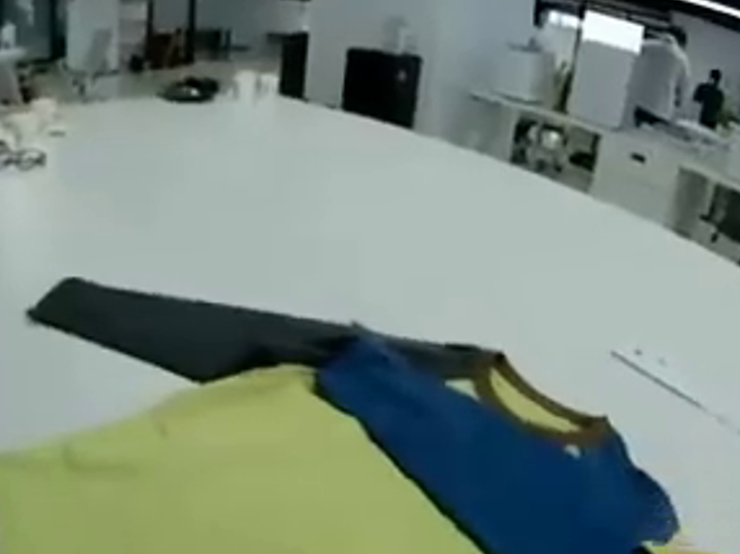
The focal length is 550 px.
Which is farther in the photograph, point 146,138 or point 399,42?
point 399,42

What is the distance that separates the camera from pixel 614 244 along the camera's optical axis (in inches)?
34.92

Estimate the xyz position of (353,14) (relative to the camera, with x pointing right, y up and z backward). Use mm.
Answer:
(-69, 1607, -3077)

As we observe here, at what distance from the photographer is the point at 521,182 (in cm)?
114.0

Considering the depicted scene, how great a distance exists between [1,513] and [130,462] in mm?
102

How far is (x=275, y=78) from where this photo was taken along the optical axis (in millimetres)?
1700

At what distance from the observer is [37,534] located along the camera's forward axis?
26.7 cm

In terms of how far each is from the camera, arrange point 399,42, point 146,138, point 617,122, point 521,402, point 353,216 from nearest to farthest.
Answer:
point 521,402 < point 353,216 < point 146,138 < point 617,122 < point 399,42

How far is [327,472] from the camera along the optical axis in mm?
363

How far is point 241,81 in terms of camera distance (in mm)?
1621

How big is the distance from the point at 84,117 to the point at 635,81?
236.2 centimetres

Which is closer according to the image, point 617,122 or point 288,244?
point 288,244

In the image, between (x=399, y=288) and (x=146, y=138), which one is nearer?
(x=399, y=288)

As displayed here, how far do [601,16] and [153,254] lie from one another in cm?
532.2

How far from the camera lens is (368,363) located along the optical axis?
469 mm

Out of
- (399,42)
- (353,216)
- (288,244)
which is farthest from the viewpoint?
(399,42)

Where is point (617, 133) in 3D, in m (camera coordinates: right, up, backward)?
(1.137, 0.666, -2.271)

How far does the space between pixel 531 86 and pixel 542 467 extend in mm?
2520

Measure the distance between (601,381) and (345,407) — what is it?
0.271 m

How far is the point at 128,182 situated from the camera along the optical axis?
0.858 metres

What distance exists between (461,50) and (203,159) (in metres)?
2.346

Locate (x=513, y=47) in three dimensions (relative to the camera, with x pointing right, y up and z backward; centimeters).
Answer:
(75.2, 117.5, -257.6)

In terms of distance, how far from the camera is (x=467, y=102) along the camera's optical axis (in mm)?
3086
